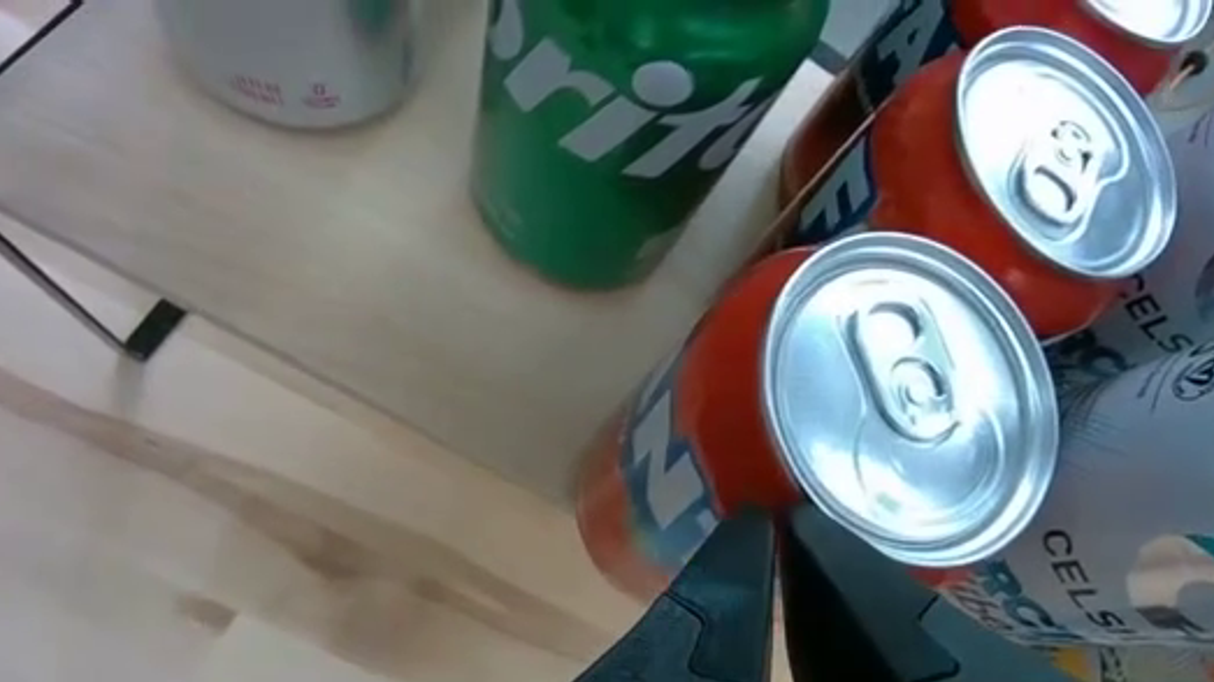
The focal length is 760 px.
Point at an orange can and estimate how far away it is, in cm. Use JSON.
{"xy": [1006, 161], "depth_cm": 14.0}
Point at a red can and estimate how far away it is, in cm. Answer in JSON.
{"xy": [813, 404], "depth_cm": 11.2}
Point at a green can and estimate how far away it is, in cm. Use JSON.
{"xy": [634, 84], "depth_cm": 13.8}
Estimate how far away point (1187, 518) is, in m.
0.12
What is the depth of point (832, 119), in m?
0.23
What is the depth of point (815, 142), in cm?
24.0
